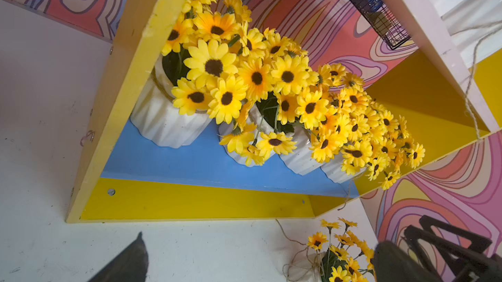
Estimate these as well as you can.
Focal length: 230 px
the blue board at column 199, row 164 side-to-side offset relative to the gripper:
Left: 7.6cm
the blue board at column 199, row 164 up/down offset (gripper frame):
Down: 9.0cm
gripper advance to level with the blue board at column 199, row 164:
17.7cm
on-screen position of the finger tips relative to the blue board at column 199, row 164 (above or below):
Below
